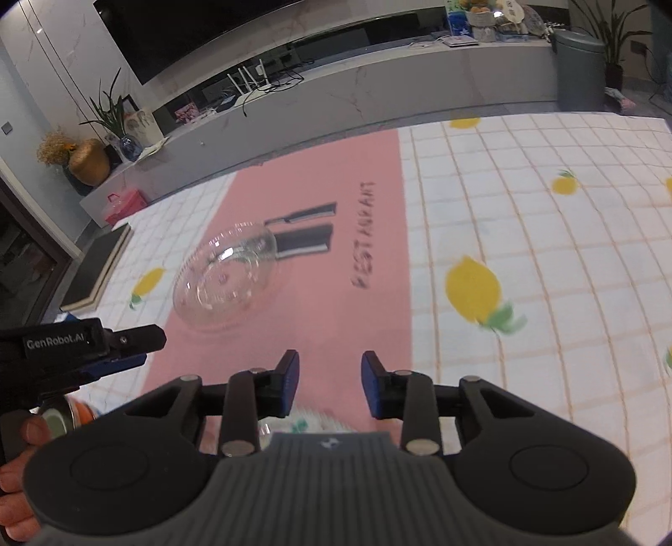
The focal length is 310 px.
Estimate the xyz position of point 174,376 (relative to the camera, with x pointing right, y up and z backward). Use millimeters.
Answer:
(-166, -100, -295)

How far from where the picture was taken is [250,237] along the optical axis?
385mm

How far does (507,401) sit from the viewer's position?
72mm

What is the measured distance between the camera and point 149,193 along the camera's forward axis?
5.619ft

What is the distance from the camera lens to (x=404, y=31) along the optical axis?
3.814 ft

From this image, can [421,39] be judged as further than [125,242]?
Yes

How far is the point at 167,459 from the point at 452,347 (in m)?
0.21

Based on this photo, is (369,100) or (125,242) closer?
(125,242)

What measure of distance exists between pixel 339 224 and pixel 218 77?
158.4cm

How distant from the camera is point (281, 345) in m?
0.28

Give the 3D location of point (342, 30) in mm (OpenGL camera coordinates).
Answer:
(57, 1244, -1183)

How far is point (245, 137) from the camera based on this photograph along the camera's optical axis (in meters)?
1.42

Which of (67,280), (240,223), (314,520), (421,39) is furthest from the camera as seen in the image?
(67,280)

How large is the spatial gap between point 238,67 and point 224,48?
14.4 cm

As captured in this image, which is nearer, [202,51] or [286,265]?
[286,265]

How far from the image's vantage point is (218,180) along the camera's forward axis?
0.54 m

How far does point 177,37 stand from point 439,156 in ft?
5.17

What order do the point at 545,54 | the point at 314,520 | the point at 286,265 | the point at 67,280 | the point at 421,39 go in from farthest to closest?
the point at 67,280, the point at 421,39, the point at 545,54, the point at 286,265, the point at 314,520

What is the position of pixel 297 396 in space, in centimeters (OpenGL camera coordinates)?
(-2.7, -9.1, -24.0)

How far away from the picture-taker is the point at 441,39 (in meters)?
1.10

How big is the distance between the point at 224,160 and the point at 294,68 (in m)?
0.62

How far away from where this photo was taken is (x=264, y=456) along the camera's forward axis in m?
0.05

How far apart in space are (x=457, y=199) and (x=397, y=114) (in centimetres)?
120.3
